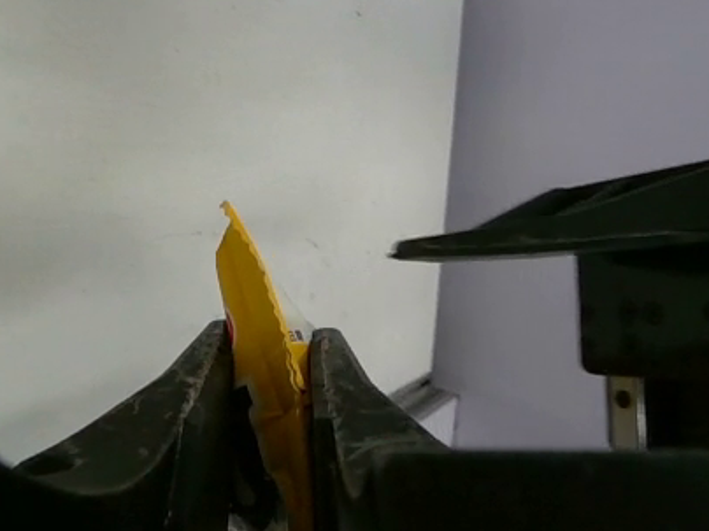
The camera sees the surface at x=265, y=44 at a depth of 38.9cm.
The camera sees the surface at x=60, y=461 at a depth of 7.4cm.
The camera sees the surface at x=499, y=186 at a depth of 69.3cm.
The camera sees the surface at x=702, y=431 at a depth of 21.2cm.
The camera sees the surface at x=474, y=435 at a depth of 74.5cm.
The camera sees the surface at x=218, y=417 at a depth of 9.1cm.
